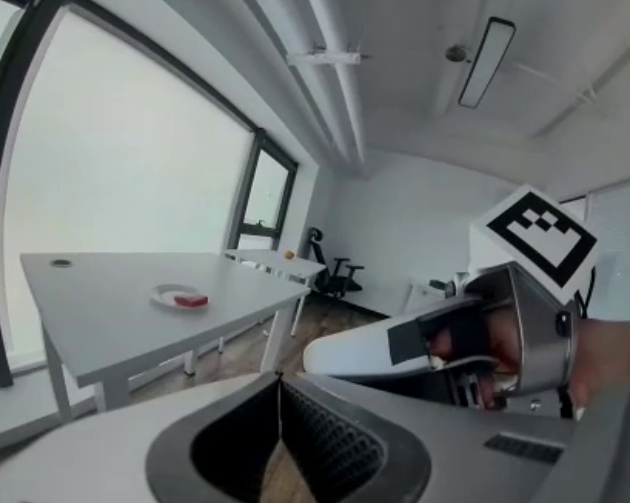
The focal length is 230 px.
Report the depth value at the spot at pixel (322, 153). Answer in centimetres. The camera is 260.6 centimetres from the spot at pixel (322, 153).
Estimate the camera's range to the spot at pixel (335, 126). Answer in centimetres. 192.1 centimetres from the camera.
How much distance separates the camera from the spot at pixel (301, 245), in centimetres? I'd estimate 272.1 centimetres.
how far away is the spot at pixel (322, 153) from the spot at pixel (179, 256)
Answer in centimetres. I get 217.8 centimetres.
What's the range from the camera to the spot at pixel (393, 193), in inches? 128.4 inches from the camera.
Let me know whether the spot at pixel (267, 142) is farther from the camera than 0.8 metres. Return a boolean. True
